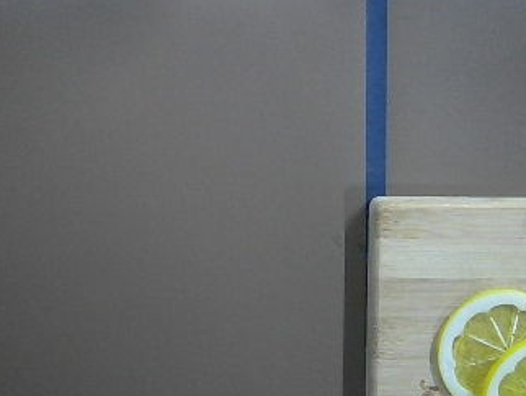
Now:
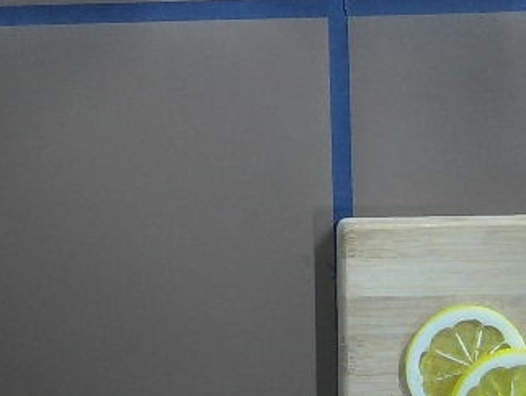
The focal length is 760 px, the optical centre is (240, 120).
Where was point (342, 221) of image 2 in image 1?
[375, 199]
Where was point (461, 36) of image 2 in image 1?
[505, 10]
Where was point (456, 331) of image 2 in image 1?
[491, 315]
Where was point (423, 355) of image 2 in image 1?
[457, 340]
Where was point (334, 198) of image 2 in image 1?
[366, 175]
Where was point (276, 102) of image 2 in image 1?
[310, 74]
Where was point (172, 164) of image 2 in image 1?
[200, 136]
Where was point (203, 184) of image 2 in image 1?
[231, 157]
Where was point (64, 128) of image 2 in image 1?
[88, 96]
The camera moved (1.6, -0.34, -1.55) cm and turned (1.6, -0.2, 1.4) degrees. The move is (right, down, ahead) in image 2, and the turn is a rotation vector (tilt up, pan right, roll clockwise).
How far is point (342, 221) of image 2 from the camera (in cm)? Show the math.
Same point in image 1: (375, 199)
Lens distortion: small
With the camera's turn undone = (375, 199) rotated by (-1.6, 0.2, -1.4) degrees = (380, 217)
Shift in x = 380 - 342 = 38 px
Pixels from centre = 380 - 240 = 140 px
Depth = (focal length * move right - pixels from centre * move ahead) / shift = (760 * 1.6 - 140 * (-1.55)) / 38 = (1216 - (-217)) / 38 = 1433 / 38 = 37.7 cm
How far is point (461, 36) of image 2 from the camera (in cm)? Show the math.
Same point in image 1: (505, 10)
Lens distortion: small
With the camera's turn undone = (505, 10) rotated by (-1.6, 0.2, -1.4) degrees = (504, 25)
Shift in x = 504 - 461 = 43 px
Pixels from centre = 504 - 240 = 264 px
Depth = (focal length * move right - pixels from centre * move ahead) / shift = (760 * 1.6 - 264 * (-1.55)) / 43 = (1216 - (-409.2)) / 43 = 1625.2 / 43 = 37.8 cm
